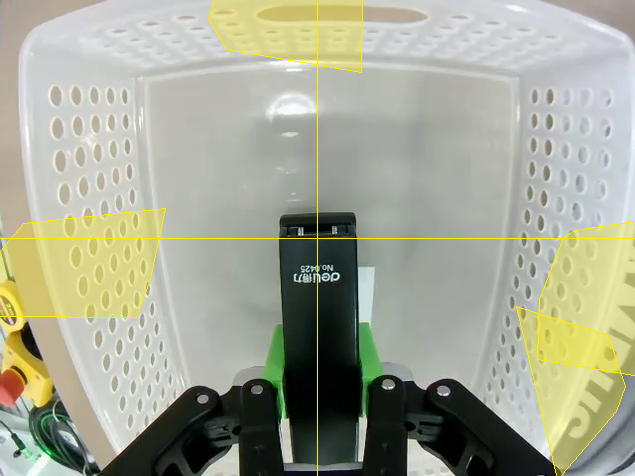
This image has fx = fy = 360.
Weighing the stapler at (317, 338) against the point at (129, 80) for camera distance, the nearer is the stapler at (317, 338).
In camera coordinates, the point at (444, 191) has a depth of 0.17m.
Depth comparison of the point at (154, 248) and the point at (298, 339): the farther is the point at (154, 248).
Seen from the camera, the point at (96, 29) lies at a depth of 0.09m.
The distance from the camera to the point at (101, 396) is 0.13m.
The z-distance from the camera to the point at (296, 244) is 0.12m.
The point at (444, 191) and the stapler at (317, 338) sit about 0.10m from each other.
